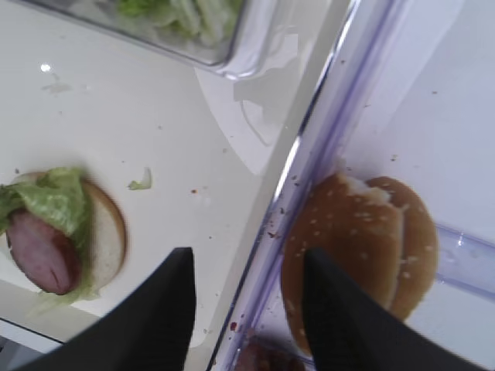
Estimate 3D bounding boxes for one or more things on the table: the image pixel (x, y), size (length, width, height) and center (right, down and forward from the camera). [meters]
small lettuce piece: [58, 197], [0.042, 0.019, 0.040], [-0.108, 0.004, 0.230] m

